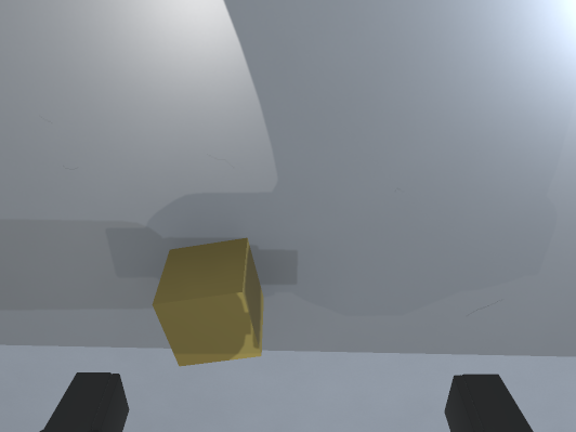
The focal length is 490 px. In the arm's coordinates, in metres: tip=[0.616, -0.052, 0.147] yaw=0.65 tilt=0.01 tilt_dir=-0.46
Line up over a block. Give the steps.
Block: pixel (211, 303)
Where the gripper would land: (283, 267)
Gap right in the picture: about -0.023 m
Gap up in the picture: about 0.009 m (measured in the arm's xy plane; from this camera angle, the point appears below the landing spot)
Picture right, in the arm's axes = (cos(yaw), sin(yaw)) = (cos(0.65), sin(0.65)) = (0.796, 0.605)
Picture up, in the arm's axes = (-sin(yaw), cos(yaw)) = (-0.605, 0.796)
Move = gap right * picture right + gap up * picture up = -0.023 * (0.796, 0.605) + 0.009 * (-0.605, 0.796) = (-0.024, -0.007) m
Goal = tip + move = (0.616, -0.052) + (-0.024, -0.007) = (0.592, -0.059) m
Length of the move = sqrt((-0.024)^2 + (-0.007)^2) = 0.025 m
Lined up already (within 0.02 m)? 0.025 >= 0.02, so no
